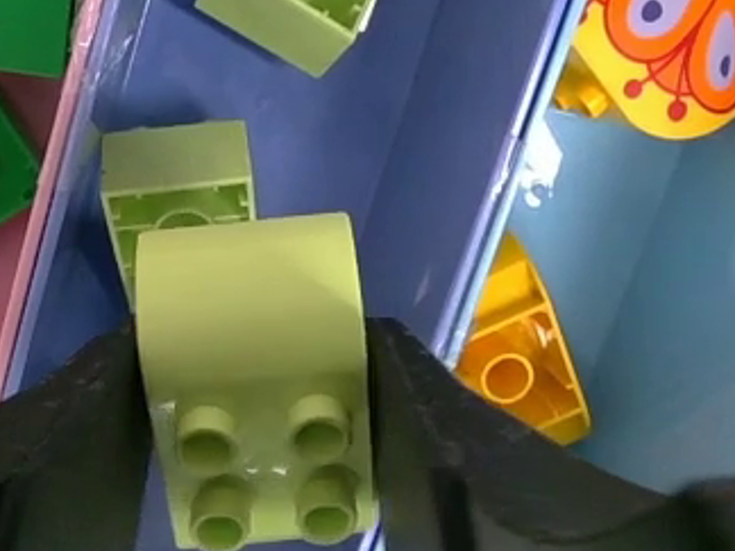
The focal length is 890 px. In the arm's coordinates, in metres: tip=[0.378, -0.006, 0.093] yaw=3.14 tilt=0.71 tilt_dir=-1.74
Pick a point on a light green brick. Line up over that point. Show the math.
Light green brick: pixel (250, 307)
Spot straight below the gripper: (255, 336)
Error right in the picture ≈ -0.002 m
Error up in the picture ≈ 0.011 m
Picture right, in the arm's axes = (cos(yaw), sin(yaw)) = (cos(3.14), sin(3.14)) = (-1.000, 0.002)
Picture up, in the arm's axes = (-sin(yaw), cos(yaw)) = (-0.002, -1.000)
Move = error right × picture right + error up × picture up = -0.002 × (-1.000, 0.002) + 0.011 × (-0.002, -1.000) = (0.002, -0.011) m
Goal = tip + move = (0.378, -0.006) + (0.002, -0.011) = (0.380, -0.017) m
Distance to move = √(0.002² + (-0.011)²) = 0.011 m
Lined up before the move (within 0.02 m)? 0.011 < 0.02, so yes
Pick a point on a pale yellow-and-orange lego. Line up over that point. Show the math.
Pale yellow-and-orange lego: pixel (674, 35)
Spot straight below the gripper: (255, 336)
Error right in the picture ≈ 0.095 m
Error up in the picture ≈ 0.051 m
Picture right, in the arm's axes = (cos(yaw), sin(yaw)) = (cos(3.14), sin(3.14)) = (-1.000, 0.002)
Picture up, in the arm's axes = (-sin(yaw), cos(yaw)) = (-0.002, -1.000)
Move = error right × picture right + error up × picture up = 0.095 × (-1.000, 0.002) + 0.051 × (-0.002, -1.000) = (-0.095, -0.051) m
Goal = tip + move = (0.378, -0.006) + (-0.095, -0.051) = (0.283, -0.057) m
Distance to move = √((-0.095)² + (-0.051)²) = 0.108 m
Lined up before the move (within 0.02 m)? 0.108 ≥ 0.02, so no
